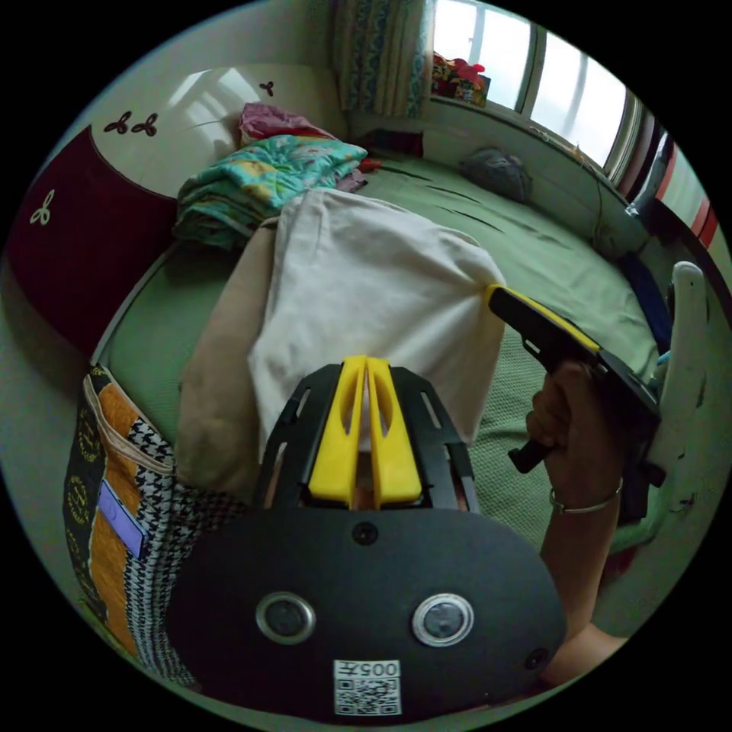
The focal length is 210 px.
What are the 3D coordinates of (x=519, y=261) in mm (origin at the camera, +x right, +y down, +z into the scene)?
(552, -404, 608)

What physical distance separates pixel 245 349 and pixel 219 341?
0.035 m

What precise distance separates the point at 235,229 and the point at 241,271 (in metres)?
0.342

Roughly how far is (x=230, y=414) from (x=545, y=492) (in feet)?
1.926

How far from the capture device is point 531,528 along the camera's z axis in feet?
0.973

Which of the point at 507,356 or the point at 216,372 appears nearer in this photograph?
the point at 216,372

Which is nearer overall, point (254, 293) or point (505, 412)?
point (254, 293)

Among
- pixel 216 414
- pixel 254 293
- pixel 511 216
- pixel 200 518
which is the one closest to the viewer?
pixel 216 414

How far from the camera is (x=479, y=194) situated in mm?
870

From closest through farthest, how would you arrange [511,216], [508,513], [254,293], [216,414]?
[216,414] → [254,293] → [508,513] → [511,216]

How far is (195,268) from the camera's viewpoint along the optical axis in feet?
1.617

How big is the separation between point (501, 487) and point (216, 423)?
480 millimetres

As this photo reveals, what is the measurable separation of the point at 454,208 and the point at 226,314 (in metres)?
0.982

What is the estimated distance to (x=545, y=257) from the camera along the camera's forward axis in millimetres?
666

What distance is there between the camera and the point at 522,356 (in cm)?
43.8

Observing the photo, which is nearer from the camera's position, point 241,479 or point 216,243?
point 241,479

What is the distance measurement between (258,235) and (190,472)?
0.342 meters

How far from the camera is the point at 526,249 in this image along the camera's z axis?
661 millimetres

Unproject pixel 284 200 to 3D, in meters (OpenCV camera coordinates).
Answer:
(-0.214, -0.428, 0.410)

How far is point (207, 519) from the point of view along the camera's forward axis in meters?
0.426

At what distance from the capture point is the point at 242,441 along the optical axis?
0.671 ft

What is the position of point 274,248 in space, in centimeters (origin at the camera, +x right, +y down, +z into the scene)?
(-13.5, -17.6, 25.8)

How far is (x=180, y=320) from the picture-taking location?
42.9cm
